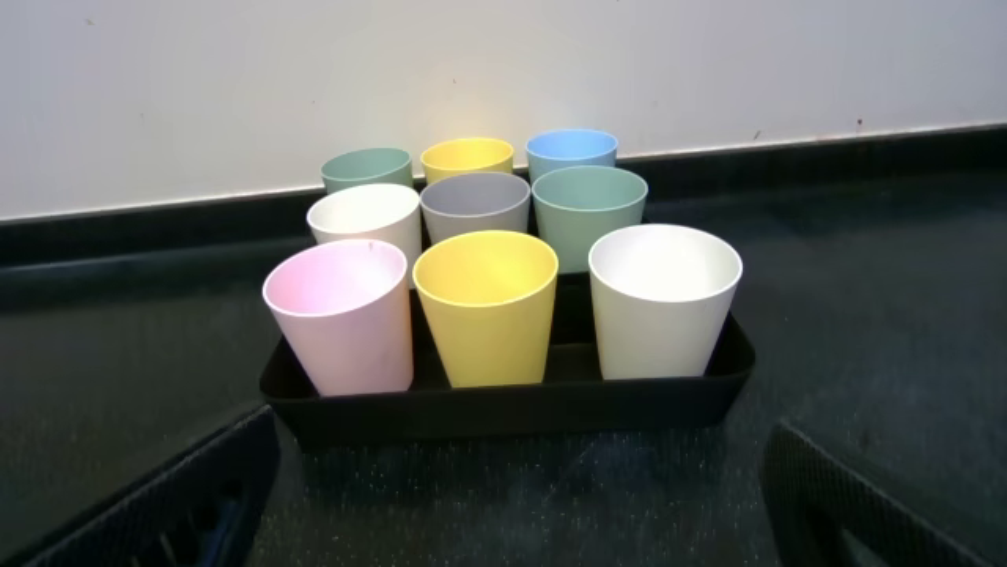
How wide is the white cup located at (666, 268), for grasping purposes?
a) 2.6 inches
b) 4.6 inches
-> a)
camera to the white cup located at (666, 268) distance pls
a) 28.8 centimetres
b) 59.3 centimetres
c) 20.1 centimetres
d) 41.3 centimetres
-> a)
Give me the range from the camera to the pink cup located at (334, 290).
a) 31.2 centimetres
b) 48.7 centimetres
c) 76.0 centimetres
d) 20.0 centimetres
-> a)
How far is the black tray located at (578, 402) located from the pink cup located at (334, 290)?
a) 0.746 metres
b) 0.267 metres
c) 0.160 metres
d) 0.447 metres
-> c)
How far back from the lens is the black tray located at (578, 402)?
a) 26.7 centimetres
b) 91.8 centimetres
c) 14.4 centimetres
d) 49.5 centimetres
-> a)
